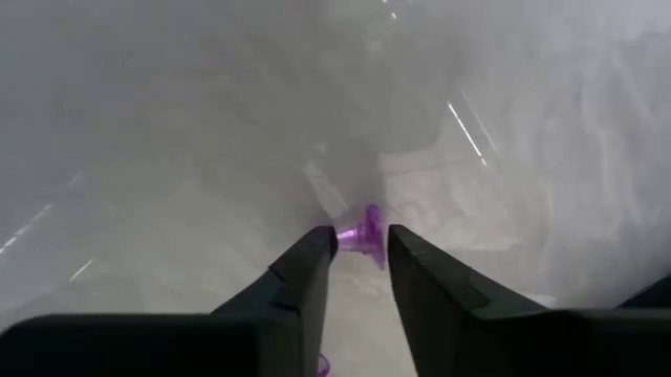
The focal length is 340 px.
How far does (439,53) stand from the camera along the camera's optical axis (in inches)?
3.37

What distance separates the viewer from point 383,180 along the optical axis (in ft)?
0.332

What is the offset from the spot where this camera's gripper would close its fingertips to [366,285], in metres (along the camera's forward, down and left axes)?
(0.014, 0.017, -0.001)

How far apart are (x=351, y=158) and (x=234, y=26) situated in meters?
0.044

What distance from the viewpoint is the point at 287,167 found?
9.3 cm

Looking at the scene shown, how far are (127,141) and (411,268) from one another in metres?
0.076

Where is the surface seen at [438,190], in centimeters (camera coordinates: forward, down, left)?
(10.7, 0.1, -3.3)

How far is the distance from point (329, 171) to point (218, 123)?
0.032 metres

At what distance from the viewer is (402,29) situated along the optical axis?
0.266 feet

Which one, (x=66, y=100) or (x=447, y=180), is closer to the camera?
(x=66, y=100)

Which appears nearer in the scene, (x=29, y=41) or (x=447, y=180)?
(x=29, y=41)

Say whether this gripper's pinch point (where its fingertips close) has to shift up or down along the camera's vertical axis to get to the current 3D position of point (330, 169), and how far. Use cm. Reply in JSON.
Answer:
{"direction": "up", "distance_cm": 2.4}

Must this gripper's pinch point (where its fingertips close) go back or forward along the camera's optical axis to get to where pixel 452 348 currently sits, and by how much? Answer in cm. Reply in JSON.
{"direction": "back", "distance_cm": 4.3}

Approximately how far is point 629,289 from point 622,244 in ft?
0.119

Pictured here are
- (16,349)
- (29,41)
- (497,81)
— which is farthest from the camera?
(497,81)

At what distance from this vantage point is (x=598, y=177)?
11.8 cm

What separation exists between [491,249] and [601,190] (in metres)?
0.044

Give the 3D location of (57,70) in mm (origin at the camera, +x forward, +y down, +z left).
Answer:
(72, -25, 59)

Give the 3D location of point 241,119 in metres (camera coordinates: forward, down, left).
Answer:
(0.084, -0.017, 0.023)

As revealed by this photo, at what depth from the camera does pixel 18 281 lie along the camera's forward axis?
3.76 inches

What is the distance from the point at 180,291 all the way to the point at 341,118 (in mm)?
75

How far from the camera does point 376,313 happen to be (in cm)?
13.2

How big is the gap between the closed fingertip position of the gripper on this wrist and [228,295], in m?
0.049

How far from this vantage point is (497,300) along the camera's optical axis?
0.063 metres

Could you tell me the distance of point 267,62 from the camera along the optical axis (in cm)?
7.9

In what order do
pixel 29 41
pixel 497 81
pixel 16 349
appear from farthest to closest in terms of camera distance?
1. pixel 497 81
2. pixel 29 41
3. pixel 16 349

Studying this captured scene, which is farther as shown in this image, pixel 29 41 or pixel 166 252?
pixel 166 252
